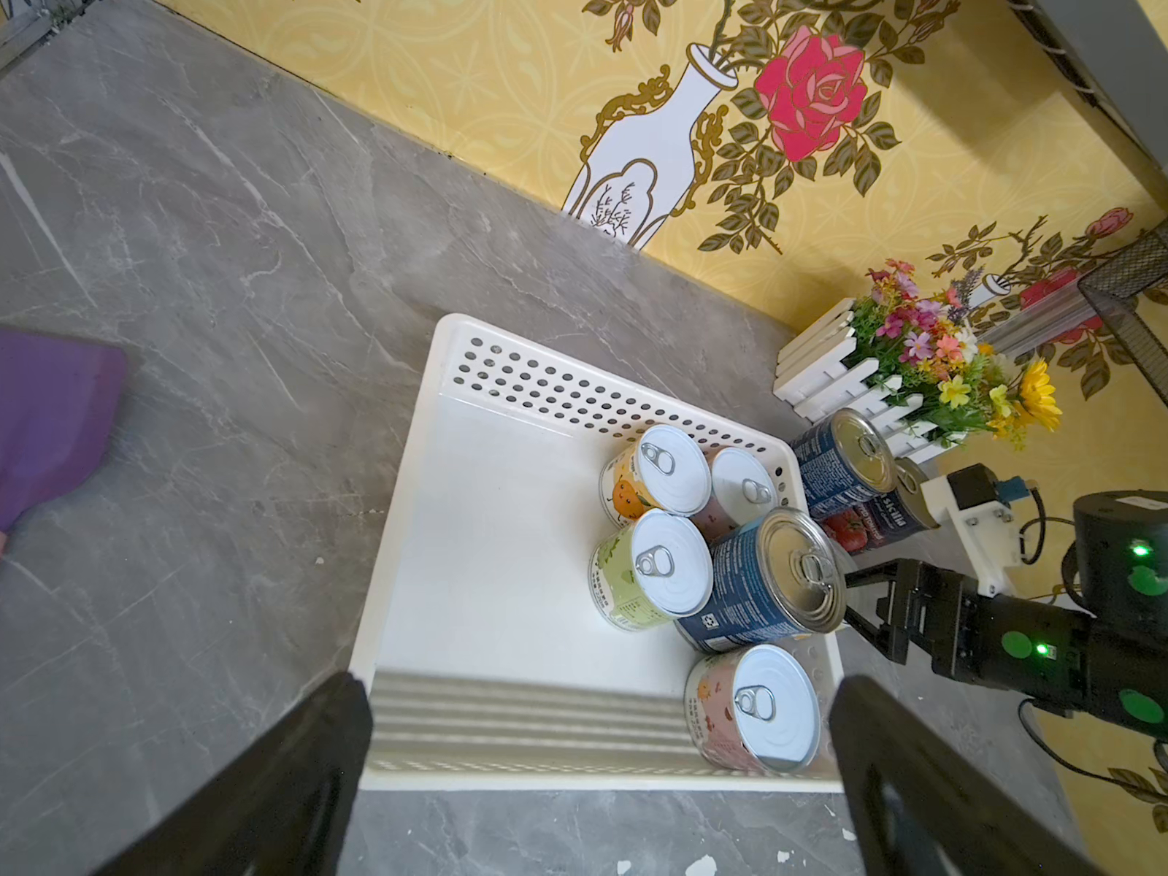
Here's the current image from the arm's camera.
Before I do anything, I need to know how wide the pink can @ (751,698) is. (in mm)
=> Roughly 96mm.
200mm wide hole, the green can @ (649,570) pass or not
Yes or no?
=> Yes.
If I'm looking through this camera, how far away is the green can @ (649,570) (mm)?
=> Roughly 351mm.
Between the dark blue can @ (844,454) and the pink can @ (751,698), which is at greater depth?
=> The dark blue can.
